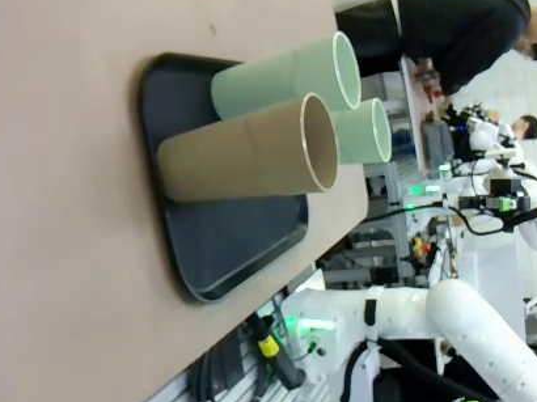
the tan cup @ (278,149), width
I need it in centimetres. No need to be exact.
7 cm
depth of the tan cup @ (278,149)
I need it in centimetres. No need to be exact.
37 cm
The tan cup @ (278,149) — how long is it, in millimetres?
166 mm
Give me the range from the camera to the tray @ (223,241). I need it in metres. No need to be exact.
0.54 m
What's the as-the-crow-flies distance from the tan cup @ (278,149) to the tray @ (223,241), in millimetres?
190 mm
